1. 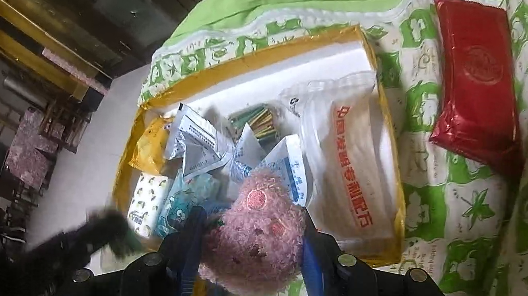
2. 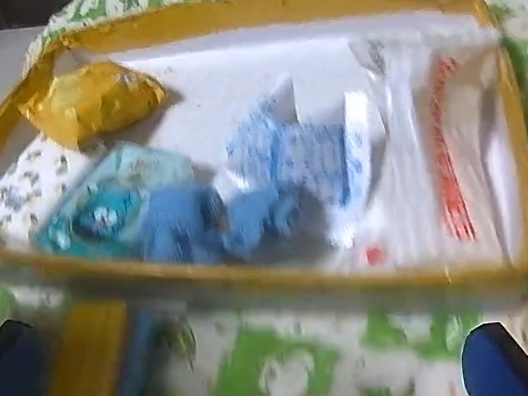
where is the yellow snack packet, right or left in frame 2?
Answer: left
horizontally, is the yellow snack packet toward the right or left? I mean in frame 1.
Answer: left
